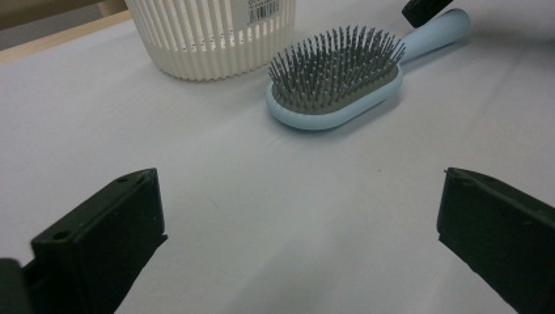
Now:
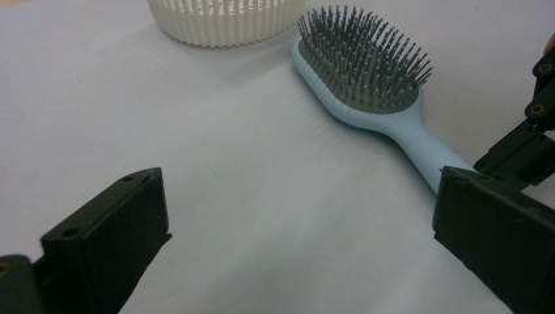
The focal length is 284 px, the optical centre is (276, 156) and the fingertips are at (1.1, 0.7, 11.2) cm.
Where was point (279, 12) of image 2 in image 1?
[269, 40]
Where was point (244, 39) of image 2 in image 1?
[237, 70]
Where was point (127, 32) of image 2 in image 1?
[126, 73]
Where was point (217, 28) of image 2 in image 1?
[211, 61]
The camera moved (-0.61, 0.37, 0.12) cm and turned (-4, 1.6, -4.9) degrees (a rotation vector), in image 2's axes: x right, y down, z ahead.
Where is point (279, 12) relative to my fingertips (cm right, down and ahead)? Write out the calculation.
Match in image 1: (269, 40)
Lens distortion: small
Without the rotation = (269, 40) rotated by (4, -1.6, 4.9) degrees = (272, 16)
Disparity in x = 272 - 279 = -7 px, too small to triangulate
Depth by eye ≈ 24.0 cm
Right of the camera = (x - centre x) · depth / focal length = (279 - 276) · 24.0 / 284 = 0.3 cm
Down from the camera = (y - centre y) · depth / focal length = (12 - 156) · 24.0 / 284 = -12.2 cm
Offset = (right, down, depth) - fingertips = (0.3, -12.2, 24.0) - (1.1, 0.7, 11.2) = (-0.8, -12.9, 12.8) cm
Would closing now pinch that exact spot? no
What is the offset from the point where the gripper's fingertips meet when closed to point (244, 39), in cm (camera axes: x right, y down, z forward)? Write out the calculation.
Match in image 1: (237, 70)
Lens distortion: small
Without the rotation = (237, 70) rotated by (4, -1.6, 4.9) degrees = (236, 44)
Disparity in x = 236 - 244 = -8 px, too small to triangulate
Depth by eye ≈ 24.3 cm
Right of the camera = (x - centre x) · depth / focal length = (244 - 276) · 24.3 / 284 = -2.7 cm
Down from the camera = (y - centre y) · depth / focal length = (39 - 156) · 24.3 / 284 = -10.0 cm
Offset = (right, down, depth) - fingertips = (-2.7, -10.0, 24.3) - (1.1, 0.7, 11.2) = (-3.8, -10.7, 13.1) cm
Would closing now pinch that exact spot? no
